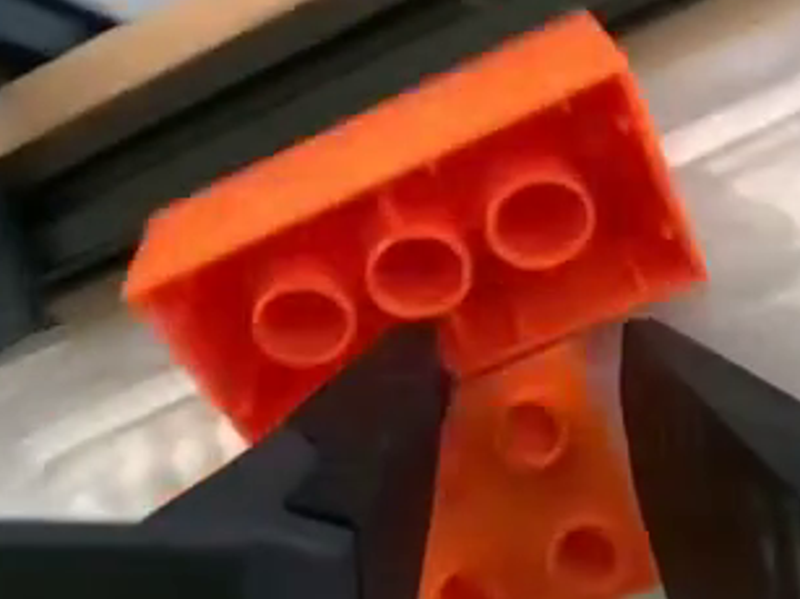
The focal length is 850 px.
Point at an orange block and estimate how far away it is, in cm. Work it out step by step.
Location: (475, 212)
Endpoints: (178, 358), (653, 137)
Apparent size = sqrt((653 - 178)^2 + (358 - 137)^2) = 524 px
True size ≈ 5.9 cm
Distance from the camera = focal length * true size / apparent size = 850 * 5.9 / 524 = 9.6 cm
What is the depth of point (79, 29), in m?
0.12
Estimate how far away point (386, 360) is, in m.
0.09
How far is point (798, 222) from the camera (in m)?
0.11
